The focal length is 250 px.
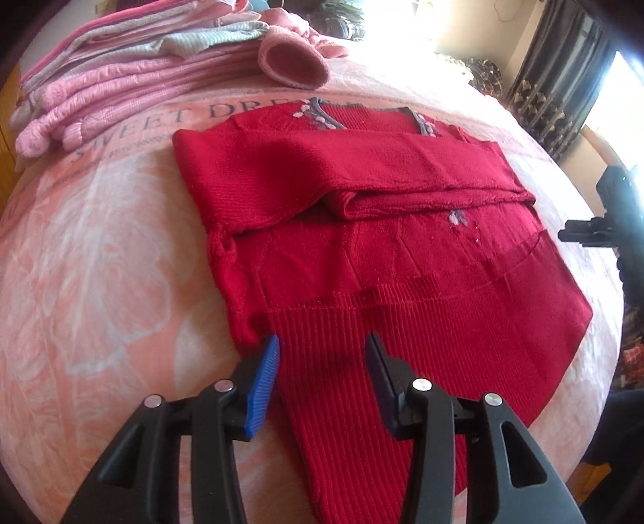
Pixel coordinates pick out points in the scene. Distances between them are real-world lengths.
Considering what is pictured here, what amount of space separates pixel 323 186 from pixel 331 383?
0.126 m

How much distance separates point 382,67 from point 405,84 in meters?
0.150

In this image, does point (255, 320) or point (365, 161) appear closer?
point (255, 320)

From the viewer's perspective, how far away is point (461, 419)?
0.064m

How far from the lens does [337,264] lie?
159 millimetres

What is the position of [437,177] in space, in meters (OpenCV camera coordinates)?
(0.117, -0.098, 0.215)

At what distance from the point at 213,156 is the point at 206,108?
14.0cm

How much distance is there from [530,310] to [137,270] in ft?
1.084

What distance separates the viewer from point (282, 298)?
0.463ft

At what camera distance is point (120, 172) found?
17.1cm

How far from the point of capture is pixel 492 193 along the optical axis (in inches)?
9.46

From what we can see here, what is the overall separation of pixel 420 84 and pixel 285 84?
0.443 meters

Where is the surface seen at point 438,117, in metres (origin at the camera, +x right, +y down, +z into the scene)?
(0.221, -0.297, 0.359)

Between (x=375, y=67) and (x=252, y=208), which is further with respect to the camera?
(x=375, y=67)

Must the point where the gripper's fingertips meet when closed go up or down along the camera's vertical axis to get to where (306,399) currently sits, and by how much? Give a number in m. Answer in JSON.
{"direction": "down", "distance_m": 0.030}

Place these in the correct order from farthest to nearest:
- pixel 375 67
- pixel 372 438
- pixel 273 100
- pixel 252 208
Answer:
pixel 375 67, pixel 273 100, pixel 252 208, pixel 372 438

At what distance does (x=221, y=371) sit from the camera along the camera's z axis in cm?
11.9

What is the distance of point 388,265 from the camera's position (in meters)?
0.166

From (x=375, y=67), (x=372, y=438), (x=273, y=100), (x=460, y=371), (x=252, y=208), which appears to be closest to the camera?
(x=372, y=438)

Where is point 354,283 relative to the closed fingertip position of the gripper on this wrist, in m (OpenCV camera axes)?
(0.021, -0.029, 0.024)

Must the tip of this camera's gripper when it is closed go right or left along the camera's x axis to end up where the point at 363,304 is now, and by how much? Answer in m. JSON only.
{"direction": "right", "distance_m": 0.025}

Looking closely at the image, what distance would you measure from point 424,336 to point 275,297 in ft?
0.307

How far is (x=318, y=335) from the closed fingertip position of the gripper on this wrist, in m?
0.003

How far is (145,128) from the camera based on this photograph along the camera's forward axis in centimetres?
20.7

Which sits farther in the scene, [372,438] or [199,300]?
[199,300]

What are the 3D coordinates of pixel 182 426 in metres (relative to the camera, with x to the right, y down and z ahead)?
(-0.047, 0.052, 0.063)

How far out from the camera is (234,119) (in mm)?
223
